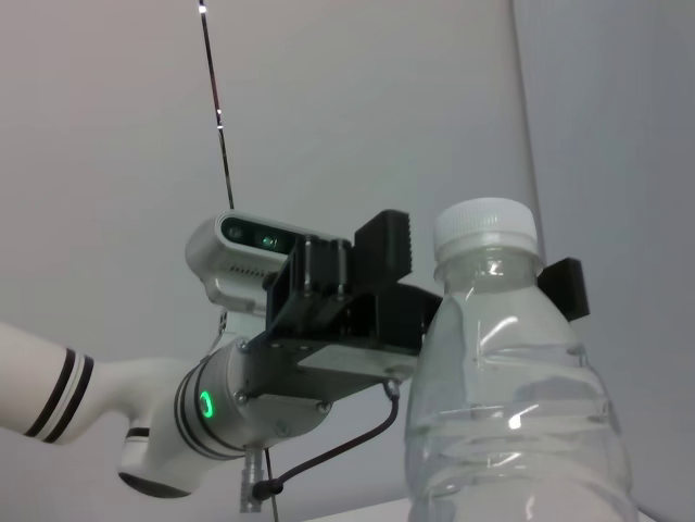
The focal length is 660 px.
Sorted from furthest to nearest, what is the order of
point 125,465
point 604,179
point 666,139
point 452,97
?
point 452,97 → point 604,179 → point 666,139 → point 125,465

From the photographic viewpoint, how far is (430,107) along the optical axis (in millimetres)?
765

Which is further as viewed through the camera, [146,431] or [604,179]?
[604,179]

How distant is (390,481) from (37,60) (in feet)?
1.95

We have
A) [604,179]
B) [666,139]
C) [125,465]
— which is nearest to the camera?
[125,465]

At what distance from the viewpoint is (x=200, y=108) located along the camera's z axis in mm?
708

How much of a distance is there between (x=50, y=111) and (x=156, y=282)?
8.00 inches

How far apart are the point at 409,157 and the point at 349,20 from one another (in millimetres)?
166

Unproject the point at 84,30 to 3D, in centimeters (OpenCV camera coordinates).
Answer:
(-27.7, -23.7, 68.0)

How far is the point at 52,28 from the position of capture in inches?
26.52

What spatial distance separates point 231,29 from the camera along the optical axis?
28.00 inches

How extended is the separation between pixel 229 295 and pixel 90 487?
0.49m

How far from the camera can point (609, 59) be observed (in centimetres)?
63.7

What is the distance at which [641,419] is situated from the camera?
2.146 ft

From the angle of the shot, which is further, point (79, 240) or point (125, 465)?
point (79, 240)

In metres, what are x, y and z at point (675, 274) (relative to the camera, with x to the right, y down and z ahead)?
(0.282, 0.011, 0.584)

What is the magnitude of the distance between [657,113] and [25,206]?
615mm

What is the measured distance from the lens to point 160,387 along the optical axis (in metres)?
0.39

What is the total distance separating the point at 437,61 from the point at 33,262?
493mm

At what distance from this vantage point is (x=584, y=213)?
0.70 metres

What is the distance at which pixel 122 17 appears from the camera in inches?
27.01

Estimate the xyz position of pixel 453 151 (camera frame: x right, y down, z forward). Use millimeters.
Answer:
(115, -130, 772)
